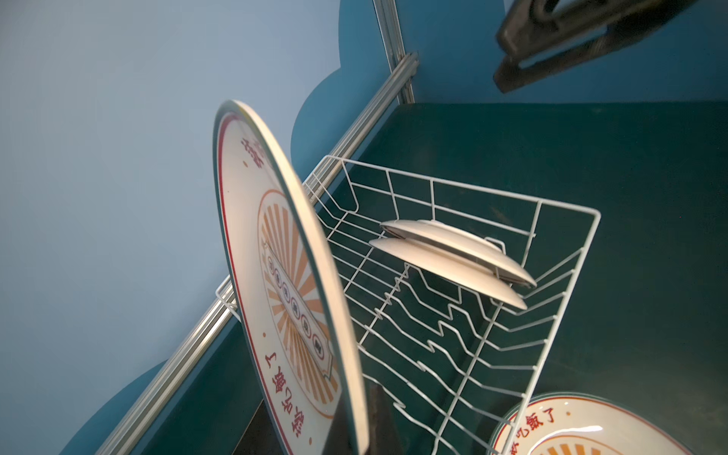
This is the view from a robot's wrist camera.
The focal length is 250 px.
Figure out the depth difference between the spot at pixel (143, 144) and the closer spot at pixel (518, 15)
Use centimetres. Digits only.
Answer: 24.4
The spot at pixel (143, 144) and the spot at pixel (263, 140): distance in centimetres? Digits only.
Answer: 38.0
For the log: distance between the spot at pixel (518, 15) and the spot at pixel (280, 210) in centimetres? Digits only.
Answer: 12.5
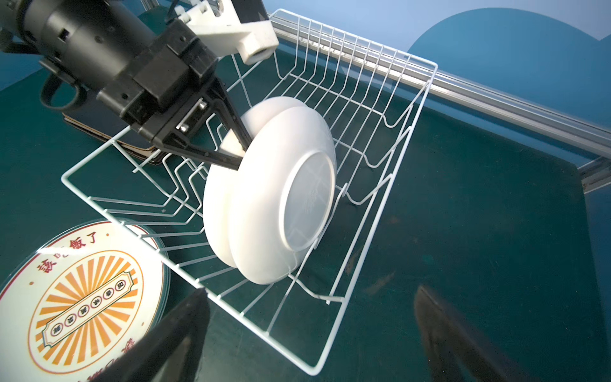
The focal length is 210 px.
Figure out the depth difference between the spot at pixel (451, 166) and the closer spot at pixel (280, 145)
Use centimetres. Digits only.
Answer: 20.1
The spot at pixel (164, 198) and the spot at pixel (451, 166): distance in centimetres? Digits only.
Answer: 51.9
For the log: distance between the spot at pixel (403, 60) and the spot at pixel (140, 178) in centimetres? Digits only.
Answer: 52.7
